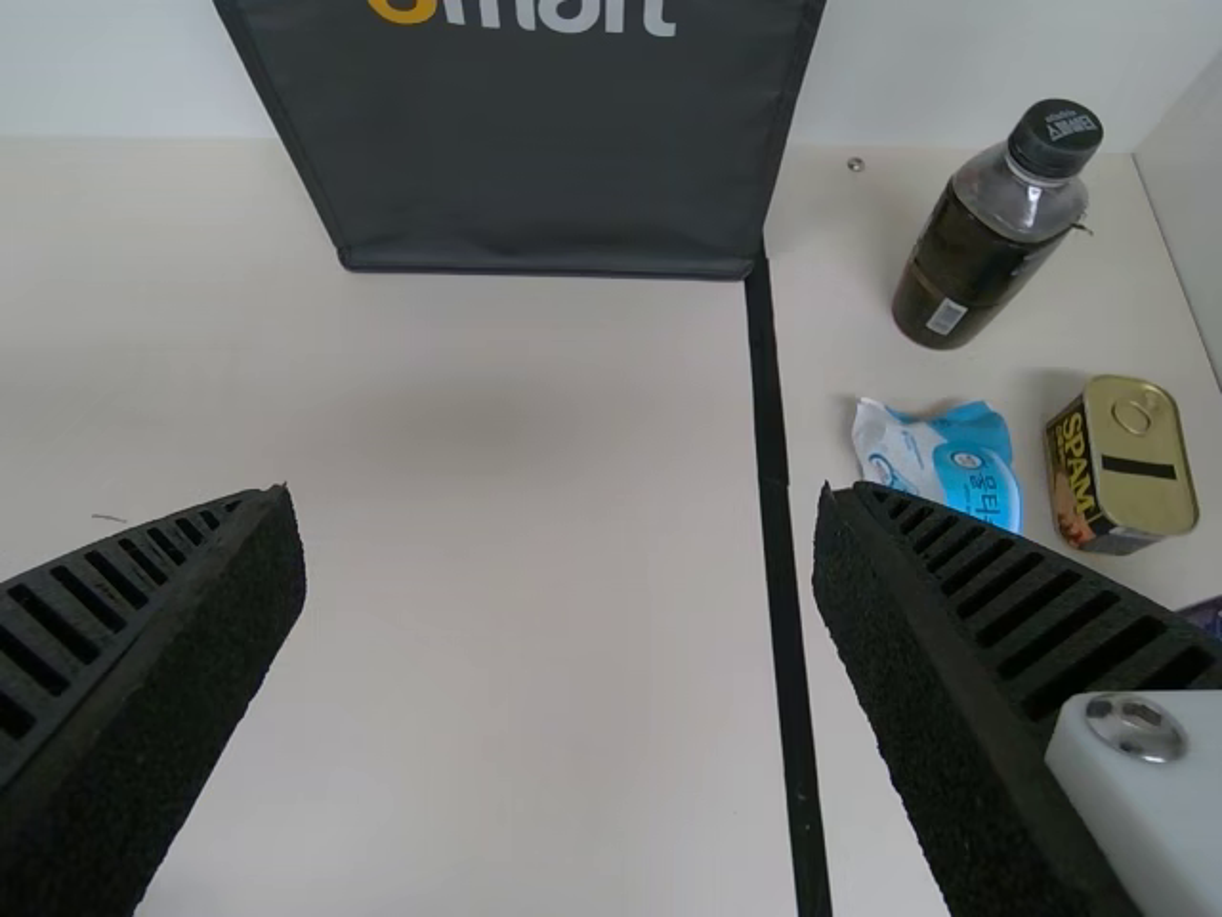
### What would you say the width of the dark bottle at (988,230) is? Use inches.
I'd say 2.9 inches.

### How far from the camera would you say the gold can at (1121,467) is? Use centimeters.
Somewhere near 44.2 centimeters.

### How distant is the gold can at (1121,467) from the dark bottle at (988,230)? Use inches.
roughly 6.4 inches

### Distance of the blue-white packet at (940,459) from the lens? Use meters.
It's 0.432 meters away.

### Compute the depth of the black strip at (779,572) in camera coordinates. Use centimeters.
That's 45.5 centimeters.

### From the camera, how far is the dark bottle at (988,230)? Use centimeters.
The camera is 43.0 centimeters from the dark bottle at (988,230).

